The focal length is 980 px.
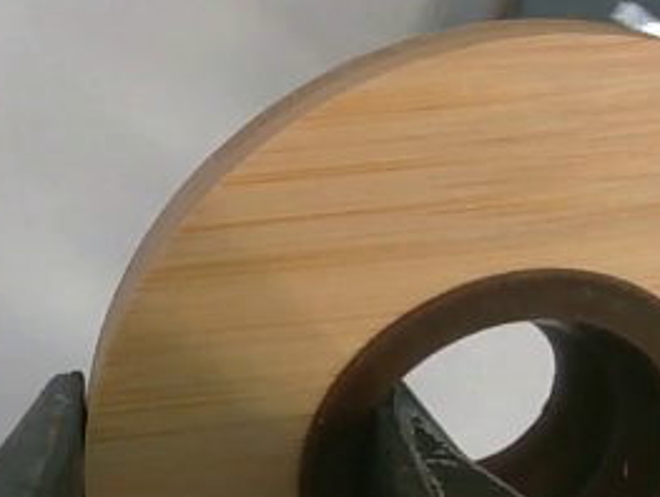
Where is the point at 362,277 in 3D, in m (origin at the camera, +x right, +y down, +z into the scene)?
(0.004, 0.004, 0.123)

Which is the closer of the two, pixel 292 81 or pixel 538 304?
pixel 538 304

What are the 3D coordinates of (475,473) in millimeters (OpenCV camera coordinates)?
(15, 24, 105)

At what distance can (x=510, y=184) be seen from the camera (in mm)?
121

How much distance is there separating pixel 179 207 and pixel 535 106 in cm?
4.5

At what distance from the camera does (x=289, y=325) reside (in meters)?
0.124

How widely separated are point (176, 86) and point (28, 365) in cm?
11.1

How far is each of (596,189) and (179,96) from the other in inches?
8.61

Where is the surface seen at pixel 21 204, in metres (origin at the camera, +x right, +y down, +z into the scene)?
(-0.106, -0.015, 0.330)

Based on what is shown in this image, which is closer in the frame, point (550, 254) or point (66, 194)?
point (550, 254)

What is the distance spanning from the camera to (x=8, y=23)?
1.052 ft

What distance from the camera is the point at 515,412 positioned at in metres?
0.332

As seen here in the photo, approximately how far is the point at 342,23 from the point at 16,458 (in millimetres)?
233

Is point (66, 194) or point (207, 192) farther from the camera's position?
point (66, 194)

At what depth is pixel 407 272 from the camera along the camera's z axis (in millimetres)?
123

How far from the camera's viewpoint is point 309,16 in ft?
1.036

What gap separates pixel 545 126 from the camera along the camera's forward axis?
0.391 feet

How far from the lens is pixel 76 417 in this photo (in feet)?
0.407

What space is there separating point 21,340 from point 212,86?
0.365ft

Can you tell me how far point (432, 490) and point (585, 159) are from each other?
0.046m

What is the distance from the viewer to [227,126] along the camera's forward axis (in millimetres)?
322
